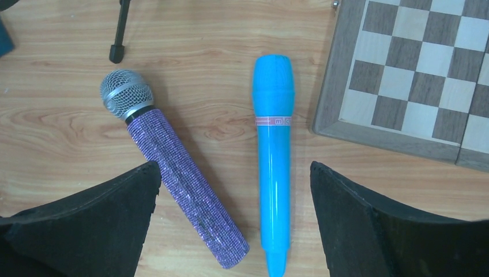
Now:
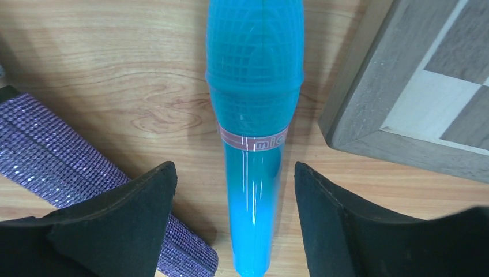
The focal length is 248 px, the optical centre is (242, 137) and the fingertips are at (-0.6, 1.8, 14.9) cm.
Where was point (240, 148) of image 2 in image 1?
[267, 125]
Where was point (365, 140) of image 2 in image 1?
[332, 127]
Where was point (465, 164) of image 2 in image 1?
[392, 140]
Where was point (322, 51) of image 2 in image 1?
[304, 92]
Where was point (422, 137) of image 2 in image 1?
[362, 123]
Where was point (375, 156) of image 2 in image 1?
[340, 137]
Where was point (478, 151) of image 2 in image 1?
[395, 131]
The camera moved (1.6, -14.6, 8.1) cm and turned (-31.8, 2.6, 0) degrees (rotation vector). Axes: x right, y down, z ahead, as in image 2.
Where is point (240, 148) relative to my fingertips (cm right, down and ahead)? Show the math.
In image 1: (267, 125)
Lens distortion: small
With the camera's turn undone = (267, 125) rotated by (31.8, -2.6, 0) degrees = (259, -34)
Disparity in y = -34 − 148 = -182 px
Pixels from centre = -34 − 137 = -171 px
Depth = (focal length × move down − pixels from centre × move ahead) / disparity = (248 × (-14.6) − (-171) × 8.1) / (-182) = (-3620.8 − (-1385.1)) / (-182) = -2235.7 / (-182) = 12.3 cm
Right of the camera = (x − centre x) × depth / focal length = (240 − 242) × 12.3 / 248 = -0.1 cm
Down from the camera = (y − centre y) × depth / focal length = (148 − 137) × 12.3 / 248 = 0.5 cm
From the fingertips = (right, down, depth) − fingertips = (-0.1, 0.5, 12.3) − (-0.6, 1.8, 14.9) = (0.5, -1.3, -2.6) cm
Between the fingers? no
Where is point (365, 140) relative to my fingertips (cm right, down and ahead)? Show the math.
In image 1: (332, 127)
Lens distortion: small
With the camera's turn undone = (332, 127) rotated by (31.8, -2.6, 0) degrees = (336, -29)
Disparity in y = -29 − 140 = -169 px
Pixels from centre = -29 − 137 = -166 px
Depth = (focal length × move down − pixels from centre × move ahead) / disparity = (248 × (-14.6) − (-166) × 8.1) / (-169) = (-3620.8 − (-1344.6)) / (-169) = -2276.2 / (-169) = 13.5 cm
Right of the camera = (x − centre x) × depth / focal length = (365 − 242) × 13.5 / 248 = 6.7 cm
Down from the camera = (y − centre y) × depth / focal length = (140 − 137) × 13.5 / 248 = 0.2 cm
From the fingertips = (right, down, depth) − fingertips = (6.7, 0.2, 13.5) − (-0.6, 1.8, 14.9) = (7.3, -1.6, -1.4) cm
Between the fingers? no
